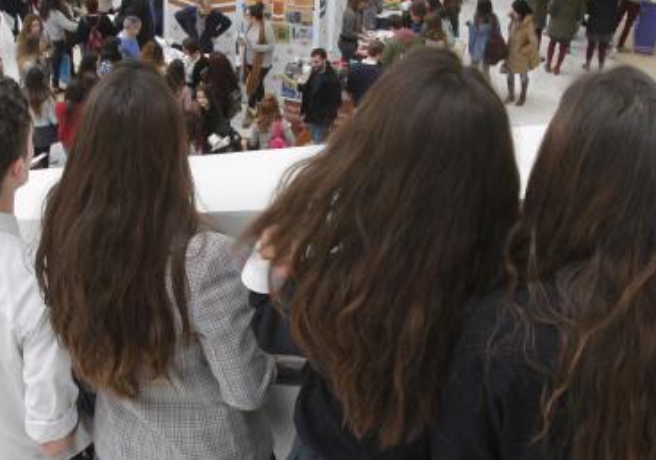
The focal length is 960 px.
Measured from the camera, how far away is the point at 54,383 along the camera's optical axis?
6.53ft

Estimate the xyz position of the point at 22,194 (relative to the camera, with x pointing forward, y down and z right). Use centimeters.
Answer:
(257, -10, -82)

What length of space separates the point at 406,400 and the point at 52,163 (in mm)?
7128

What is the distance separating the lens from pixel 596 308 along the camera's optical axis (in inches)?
51.8

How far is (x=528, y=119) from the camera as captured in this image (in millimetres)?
10181

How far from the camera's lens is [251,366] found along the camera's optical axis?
1.88 metres

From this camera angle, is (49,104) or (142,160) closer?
(142,160)

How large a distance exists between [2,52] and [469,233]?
36.3ft

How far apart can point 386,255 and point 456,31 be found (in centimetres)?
958

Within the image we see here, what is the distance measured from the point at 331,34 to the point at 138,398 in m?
8.41

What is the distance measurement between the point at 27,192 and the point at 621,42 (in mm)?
10288

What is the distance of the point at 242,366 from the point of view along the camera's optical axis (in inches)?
73.8

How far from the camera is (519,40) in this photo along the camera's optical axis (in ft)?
31.5

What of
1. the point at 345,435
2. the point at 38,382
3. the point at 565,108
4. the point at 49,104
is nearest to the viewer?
the point at 565,108

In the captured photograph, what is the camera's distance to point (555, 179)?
1.35 m

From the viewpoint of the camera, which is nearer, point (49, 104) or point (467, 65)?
point (467, 65)

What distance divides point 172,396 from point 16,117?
2.14 feet

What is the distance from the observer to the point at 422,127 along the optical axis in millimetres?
1368

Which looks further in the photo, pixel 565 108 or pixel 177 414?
pixel 177 414

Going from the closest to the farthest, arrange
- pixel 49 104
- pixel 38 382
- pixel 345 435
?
1. pixel 345 435
2. pixel 38 382
3. pixel 49 104

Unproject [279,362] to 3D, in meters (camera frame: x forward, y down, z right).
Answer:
(2.05, 0.28, -0.10)

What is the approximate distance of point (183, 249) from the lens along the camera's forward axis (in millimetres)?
1755

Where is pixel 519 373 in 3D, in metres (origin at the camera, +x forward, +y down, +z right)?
(1.38, 0.20, 0.27)
